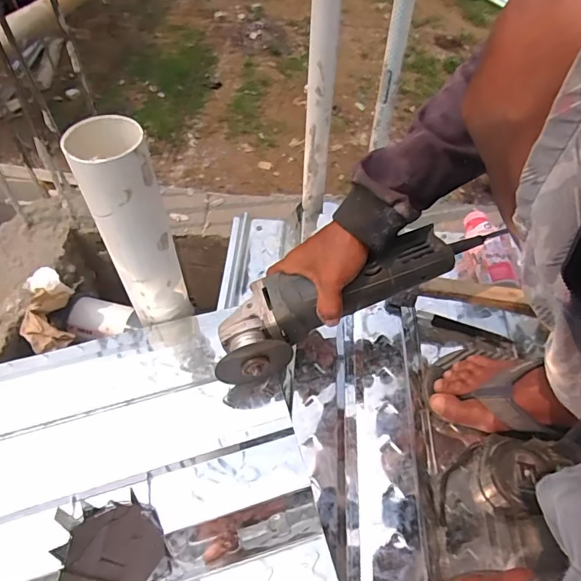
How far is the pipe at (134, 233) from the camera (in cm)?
52.9
